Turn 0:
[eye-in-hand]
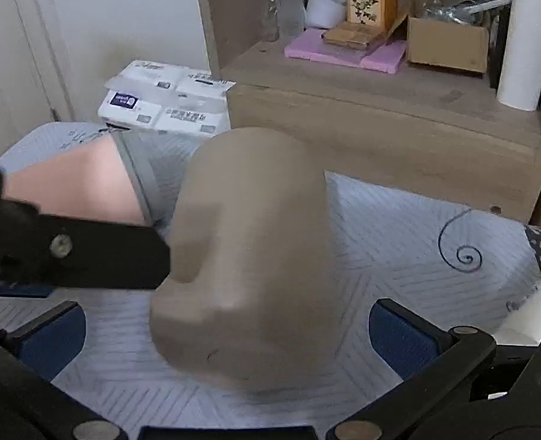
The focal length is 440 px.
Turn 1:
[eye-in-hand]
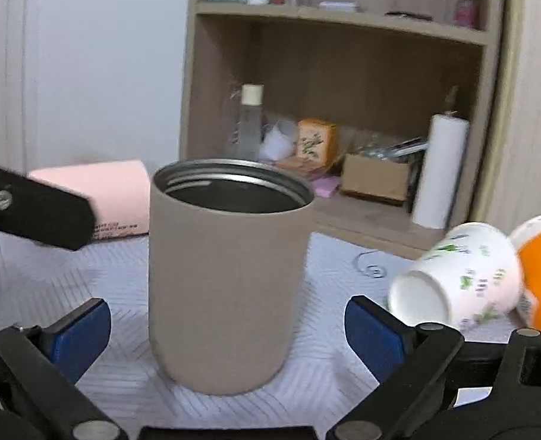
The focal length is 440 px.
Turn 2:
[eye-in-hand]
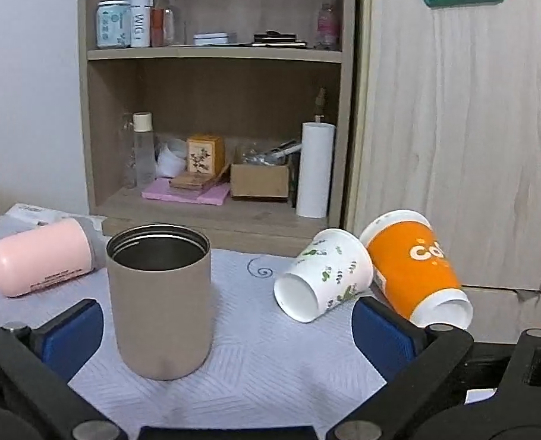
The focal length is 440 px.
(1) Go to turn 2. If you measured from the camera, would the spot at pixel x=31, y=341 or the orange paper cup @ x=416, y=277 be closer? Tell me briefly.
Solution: Going with the spot at pixel x=31, y=341.
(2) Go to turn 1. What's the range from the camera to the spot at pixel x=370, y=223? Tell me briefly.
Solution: Roughly 68.6 centimeters from the viewpoint.
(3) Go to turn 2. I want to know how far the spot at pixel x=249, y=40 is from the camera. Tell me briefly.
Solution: Approximately 94.0 centimeters.
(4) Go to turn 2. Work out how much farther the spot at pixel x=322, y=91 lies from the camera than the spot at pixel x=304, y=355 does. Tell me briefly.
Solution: The spot at pixel x=322, y=91 is farther by 58.0 centimeters.
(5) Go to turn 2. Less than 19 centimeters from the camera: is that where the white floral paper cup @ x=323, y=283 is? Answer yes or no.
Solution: no
